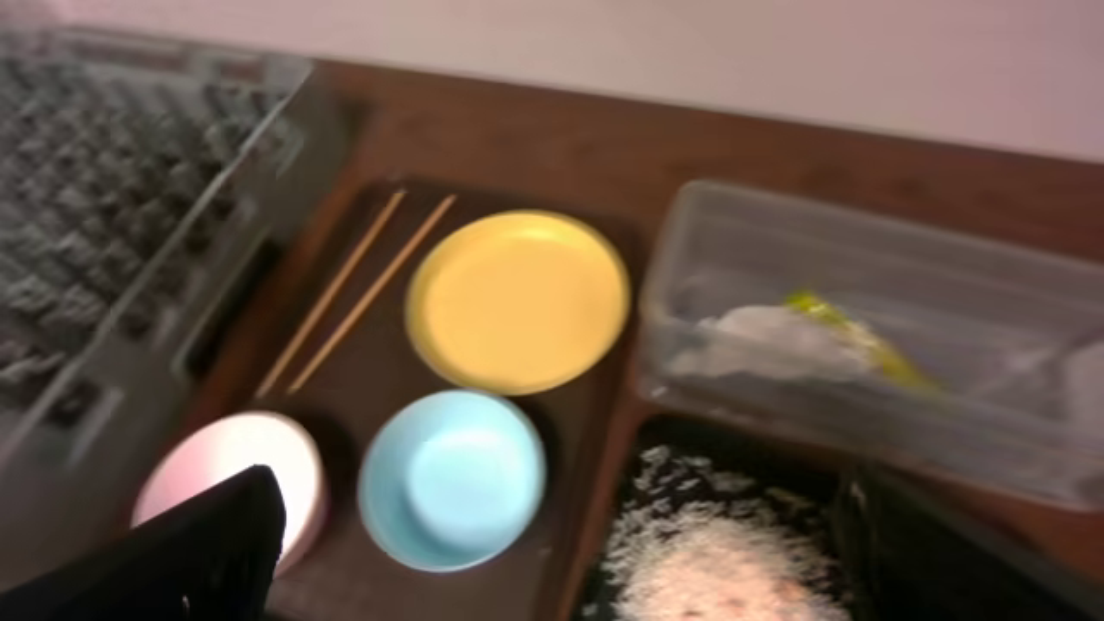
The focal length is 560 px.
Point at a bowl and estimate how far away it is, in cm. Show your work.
Pixel: (451, 492)
Opposite edges: (359, 481), (544, 481)
Span in pixels = 544 - 359 = 185 px
True span ≈ 12.5 cm
Distance from the camera = focal length · true span / span in pixels = 560 · 12.5 / 185 = 37.8 cm
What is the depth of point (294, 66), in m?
0.560
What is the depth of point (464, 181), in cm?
58.9
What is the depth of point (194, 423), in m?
0.453
